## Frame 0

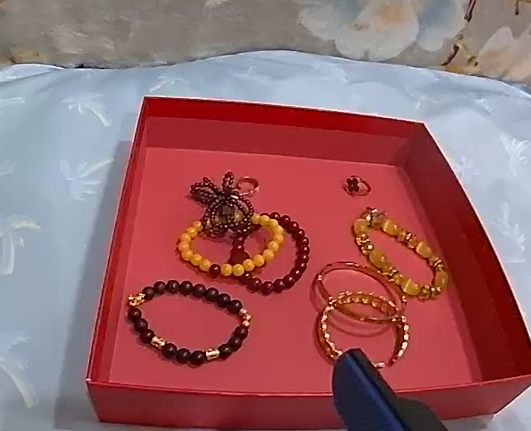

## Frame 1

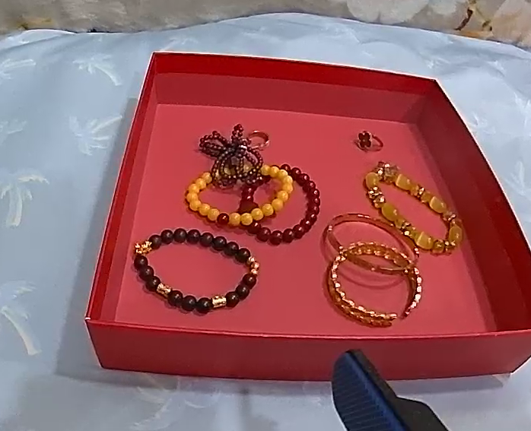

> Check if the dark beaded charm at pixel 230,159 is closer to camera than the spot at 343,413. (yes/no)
no
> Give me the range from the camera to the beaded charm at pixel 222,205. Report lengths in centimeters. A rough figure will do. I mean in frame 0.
33 cm
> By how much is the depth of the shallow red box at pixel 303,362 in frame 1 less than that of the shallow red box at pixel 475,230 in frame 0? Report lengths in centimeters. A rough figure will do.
10 cm
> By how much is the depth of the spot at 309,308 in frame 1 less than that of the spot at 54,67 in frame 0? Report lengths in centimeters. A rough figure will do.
21 cm
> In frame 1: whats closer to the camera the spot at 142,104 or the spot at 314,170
the spot at 142,104
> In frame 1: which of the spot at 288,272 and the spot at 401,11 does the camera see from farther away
the spot at 401,11
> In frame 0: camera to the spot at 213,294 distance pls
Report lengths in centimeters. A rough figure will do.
28 cm
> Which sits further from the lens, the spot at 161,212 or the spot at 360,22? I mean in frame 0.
the spot at 360,22
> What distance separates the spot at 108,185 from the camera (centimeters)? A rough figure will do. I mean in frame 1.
30 cm
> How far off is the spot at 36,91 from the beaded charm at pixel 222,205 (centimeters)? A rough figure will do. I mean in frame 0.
23 cm
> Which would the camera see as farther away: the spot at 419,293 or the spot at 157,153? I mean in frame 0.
the spot at 157,153
